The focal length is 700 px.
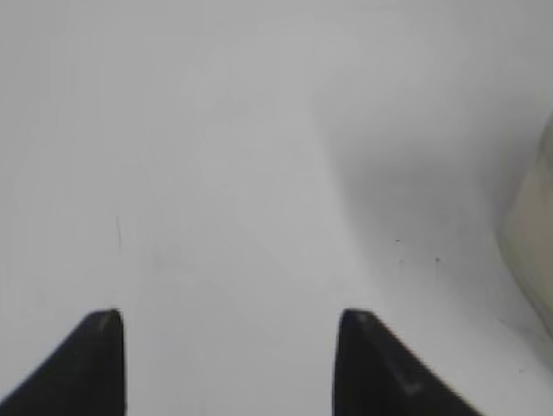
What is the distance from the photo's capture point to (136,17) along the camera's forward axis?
0.624 meters

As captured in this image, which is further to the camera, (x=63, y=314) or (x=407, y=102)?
(x=407, y=102)

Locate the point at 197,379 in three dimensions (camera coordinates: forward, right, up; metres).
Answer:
(0.408, -0.046, -0.099)

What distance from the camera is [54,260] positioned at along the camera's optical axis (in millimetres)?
451

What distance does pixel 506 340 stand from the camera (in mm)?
443

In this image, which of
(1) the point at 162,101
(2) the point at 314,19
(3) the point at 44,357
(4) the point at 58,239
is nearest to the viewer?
(3) the point at 44,357

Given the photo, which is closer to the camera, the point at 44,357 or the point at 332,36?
the point at 44,357

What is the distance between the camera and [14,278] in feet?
1.442

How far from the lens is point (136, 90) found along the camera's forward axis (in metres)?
0.562

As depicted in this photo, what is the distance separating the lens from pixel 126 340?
0.420m

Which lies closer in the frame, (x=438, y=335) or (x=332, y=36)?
(x=438, y=335)

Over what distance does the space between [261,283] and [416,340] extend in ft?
0.326

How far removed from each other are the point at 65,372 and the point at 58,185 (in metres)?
0.422

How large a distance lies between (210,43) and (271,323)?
11.05 inches

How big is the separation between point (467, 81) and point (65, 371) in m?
0.552

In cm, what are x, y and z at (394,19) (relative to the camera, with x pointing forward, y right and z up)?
(64.6, 10.8, 17.3)

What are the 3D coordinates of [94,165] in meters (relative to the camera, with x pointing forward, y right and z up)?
(0.506, -0.135, 0.031)

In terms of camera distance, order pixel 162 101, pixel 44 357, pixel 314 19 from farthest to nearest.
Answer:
pixel 314 19 > pixel 162 101 > pixel 44 357

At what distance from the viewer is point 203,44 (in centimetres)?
60.5

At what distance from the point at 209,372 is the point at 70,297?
10.2 cm

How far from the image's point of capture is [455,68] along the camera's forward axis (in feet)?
1.987

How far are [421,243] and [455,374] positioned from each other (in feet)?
0.309

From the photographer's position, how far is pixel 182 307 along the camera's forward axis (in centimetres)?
43.7
